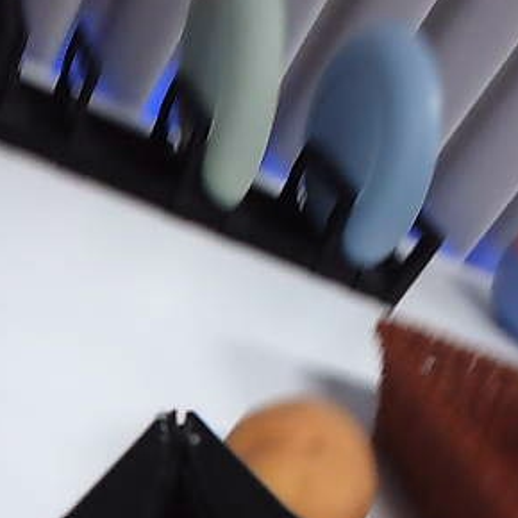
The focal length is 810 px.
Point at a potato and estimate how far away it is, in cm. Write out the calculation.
Position in the image: (308, 463)
Endpoints: (264, 406), (369, 511)
Size in pixels = sqrt((369 - 264)^2 + (511 - 406)^2) = 148 px
Real size ≈ 5.9 cm
Depth = focal length * real size / size in pixels = 810 * 5.9 / 148 = 32.3 cm
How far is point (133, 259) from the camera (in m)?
0.53
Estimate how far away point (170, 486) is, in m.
0.11
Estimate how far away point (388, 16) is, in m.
0.85
